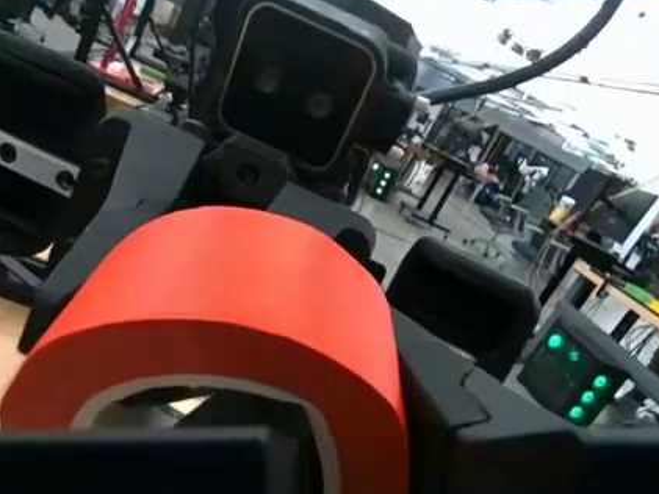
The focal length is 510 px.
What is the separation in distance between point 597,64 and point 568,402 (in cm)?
302.3

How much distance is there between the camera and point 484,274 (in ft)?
0.536

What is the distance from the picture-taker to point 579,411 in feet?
10.019

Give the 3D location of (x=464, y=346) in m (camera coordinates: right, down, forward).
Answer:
(0.043, 0.032, 0.166)

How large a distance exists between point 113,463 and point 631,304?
3.618 m

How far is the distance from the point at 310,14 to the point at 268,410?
140 mm

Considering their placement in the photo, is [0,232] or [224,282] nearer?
[224,282]

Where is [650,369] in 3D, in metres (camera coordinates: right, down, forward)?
(1.762, 0.677, 2.903)

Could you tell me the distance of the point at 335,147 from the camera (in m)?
0.179

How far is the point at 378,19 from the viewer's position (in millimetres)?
222

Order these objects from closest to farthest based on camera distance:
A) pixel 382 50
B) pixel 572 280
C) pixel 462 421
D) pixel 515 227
pixel 462 421, pixel 382 50, pixel 572 280, pixel 515 227

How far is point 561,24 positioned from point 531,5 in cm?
29.9

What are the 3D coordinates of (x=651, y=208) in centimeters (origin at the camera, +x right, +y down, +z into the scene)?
(228.0, -27.3, 372.5)

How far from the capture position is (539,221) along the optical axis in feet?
15.254

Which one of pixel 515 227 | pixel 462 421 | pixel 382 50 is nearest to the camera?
pixel 462 421

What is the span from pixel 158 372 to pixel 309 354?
0.78 inches

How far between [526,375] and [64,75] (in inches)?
145.89

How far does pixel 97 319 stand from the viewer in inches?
2.44

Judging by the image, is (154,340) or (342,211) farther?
(342,211)

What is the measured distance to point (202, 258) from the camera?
0.071m

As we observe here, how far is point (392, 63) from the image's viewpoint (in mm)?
174

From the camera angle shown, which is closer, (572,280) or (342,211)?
(342,211)

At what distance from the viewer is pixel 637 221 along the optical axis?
377.6 cm
